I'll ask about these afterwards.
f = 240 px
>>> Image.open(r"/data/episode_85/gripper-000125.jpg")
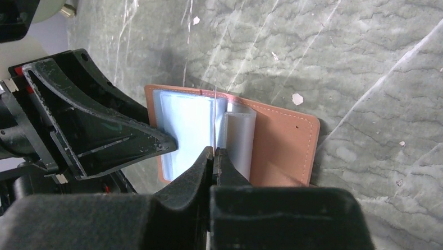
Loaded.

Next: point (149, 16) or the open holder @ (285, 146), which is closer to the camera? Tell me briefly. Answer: The open holder @ (285, 146) is nearer.
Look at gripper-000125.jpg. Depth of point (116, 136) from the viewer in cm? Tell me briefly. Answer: About 20.8 cm.
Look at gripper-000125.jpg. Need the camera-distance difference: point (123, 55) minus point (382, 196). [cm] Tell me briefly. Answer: 21.5 cm more distance.
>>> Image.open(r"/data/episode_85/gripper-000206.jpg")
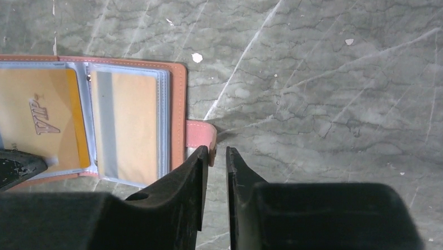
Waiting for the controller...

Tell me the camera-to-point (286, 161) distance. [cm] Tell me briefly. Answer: 17.7 cm, roughly.
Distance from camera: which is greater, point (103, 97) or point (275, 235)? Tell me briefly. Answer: I think point (103, 97).
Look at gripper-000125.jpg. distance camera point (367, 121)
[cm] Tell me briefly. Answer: 11.4 cm from the camera.
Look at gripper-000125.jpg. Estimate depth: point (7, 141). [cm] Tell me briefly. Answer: Roughly 20.3 cm.
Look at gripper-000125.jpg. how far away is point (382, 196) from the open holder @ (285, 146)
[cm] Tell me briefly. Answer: That's roughly 5.5 cm.
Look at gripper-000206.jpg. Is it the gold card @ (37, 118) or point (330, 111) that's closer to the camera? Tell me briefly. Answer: Closer: point (330, 111)
